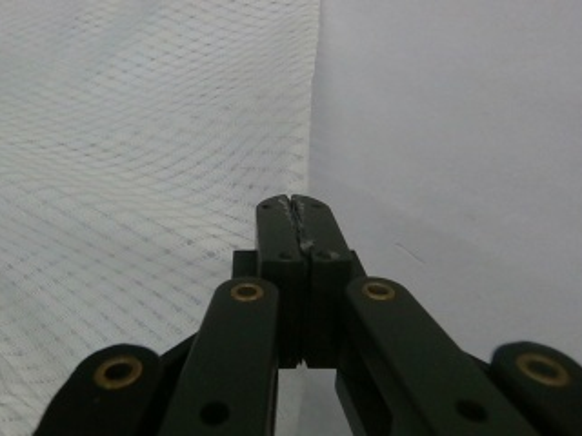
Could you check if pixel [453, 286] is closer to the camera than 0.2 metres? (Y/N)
Y
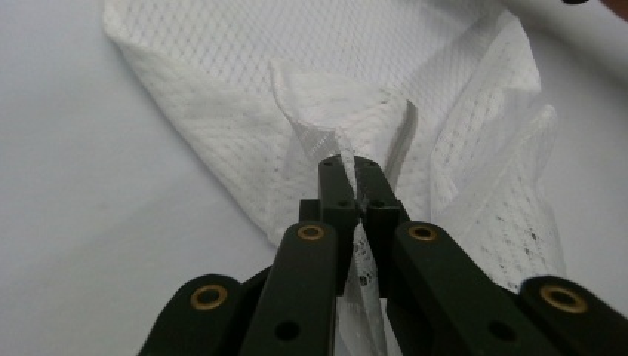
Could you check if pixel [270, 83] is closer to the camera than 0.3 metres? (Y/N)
Y
